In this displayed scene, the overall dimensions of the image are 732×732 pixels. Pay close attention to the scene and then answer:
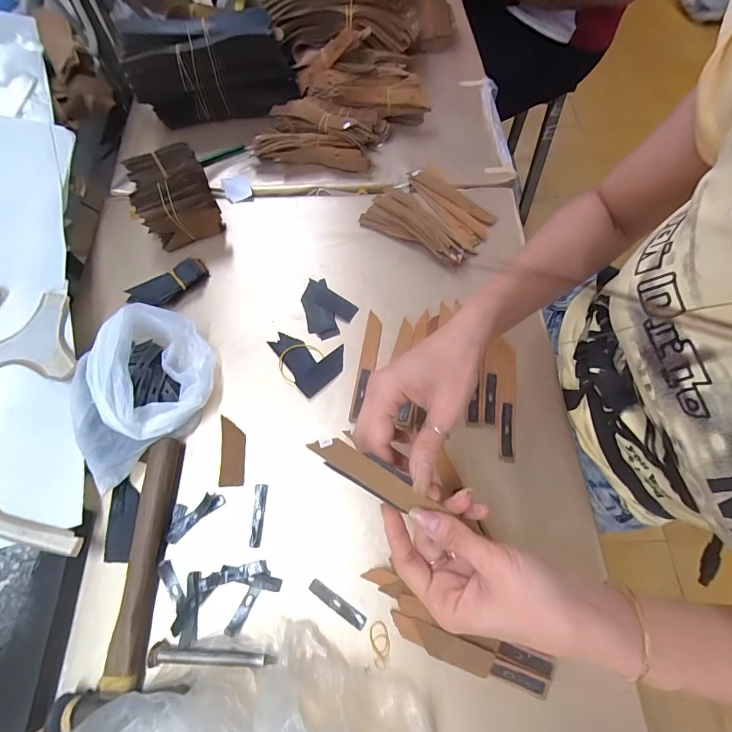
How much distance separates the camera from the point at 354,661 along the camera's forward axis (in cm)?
30.3

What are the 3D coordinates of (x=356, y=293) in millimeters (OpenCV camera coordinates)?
(-11, -81, 435)

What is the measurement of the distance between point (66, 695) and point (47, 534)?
118mm

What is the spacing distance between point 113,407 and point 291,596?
0.721ft

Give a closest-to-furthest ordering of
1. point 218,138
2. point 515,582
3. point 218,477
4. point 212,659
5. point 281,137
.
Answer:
1. point 515,582
2. point 212,659
3. point 218,477
4. point 281,137
5. point 218,138

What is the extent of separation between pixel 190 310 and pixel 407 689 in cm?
40.6

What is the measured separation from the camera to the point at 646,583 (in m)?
0.96

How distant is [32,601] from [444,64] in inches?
32.13

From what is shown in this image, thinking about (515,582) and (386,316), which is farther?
(386,316)

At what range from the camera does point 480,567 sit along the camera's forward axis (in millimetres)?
230

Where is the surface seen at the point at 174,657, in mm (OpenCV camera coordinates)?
(-147, 224, 297)

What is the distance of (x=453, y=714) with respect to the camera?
0.29 m

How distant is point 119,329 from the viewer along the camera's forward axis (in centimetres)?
34.9

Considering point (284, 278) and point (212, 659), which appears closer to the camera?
point (212, 659)

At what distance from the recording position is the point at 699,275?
0.669 ft

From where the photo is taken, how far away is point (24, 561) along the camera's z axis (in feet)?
1.02

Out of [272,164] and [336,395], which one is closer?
[336,395]

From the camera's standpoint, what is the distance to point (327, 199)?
0.50m

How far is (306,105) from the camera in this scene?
20.06 inches

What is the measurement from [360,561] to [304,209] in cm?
41.0

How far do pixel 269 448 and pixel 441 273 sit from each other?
0.27m

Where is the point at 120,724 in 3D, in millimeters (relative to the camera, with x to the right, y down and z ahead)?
(-156, 227, 245)

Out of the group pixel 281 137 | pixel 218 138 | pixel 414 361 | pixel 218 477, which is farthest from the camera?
pixel 218 138
